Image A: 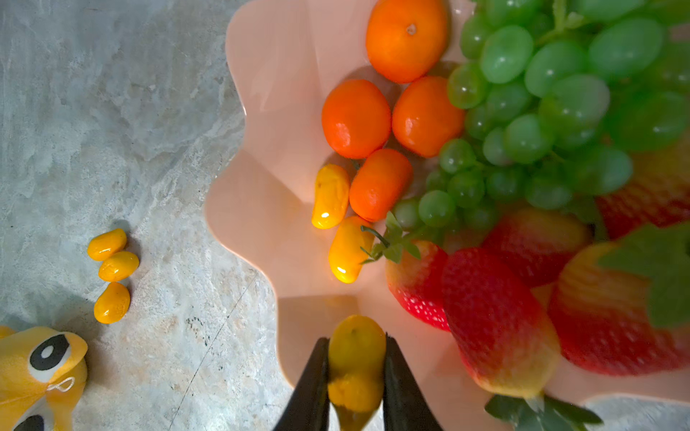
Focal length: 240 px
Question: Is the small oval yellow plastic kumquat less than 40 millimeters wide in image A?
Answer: yes

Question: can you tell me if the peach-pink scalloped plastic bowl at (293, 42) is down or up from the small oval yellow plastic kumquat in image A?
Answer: up

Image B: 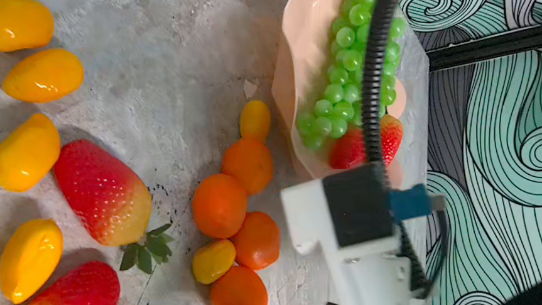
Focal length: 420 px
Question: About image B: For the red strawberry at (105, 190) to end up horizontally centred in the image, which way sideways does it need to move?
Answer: right

